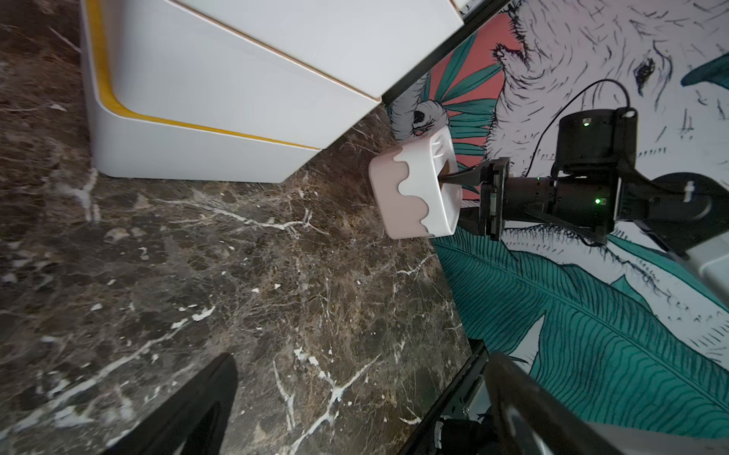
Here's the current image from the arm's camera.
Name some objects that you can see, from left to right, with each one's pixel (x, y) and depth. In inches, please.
- white box: [125, 143]; 8.2 in
- white box: [168, 60]; 6.2 in

